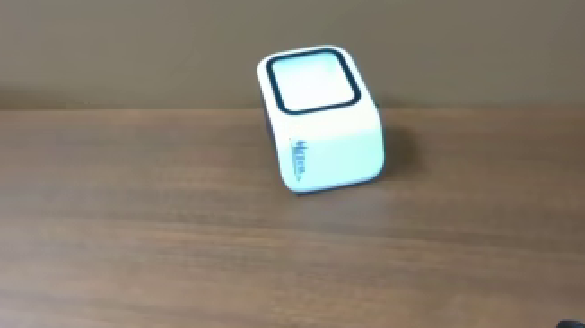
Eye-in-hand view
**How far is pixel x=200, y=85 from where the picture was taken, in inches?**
26.6 in.

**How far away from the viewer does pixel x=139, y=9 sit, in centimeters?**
64.1 cm.

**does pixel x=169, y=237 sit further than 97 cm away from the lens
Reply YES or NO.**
NO.

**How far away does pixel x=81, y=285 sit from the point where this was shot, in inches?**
16.3 in.

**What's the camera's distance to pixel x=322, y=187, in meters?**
0.494 m.

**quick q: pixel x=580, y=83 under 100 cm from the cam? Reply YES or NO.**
YES.

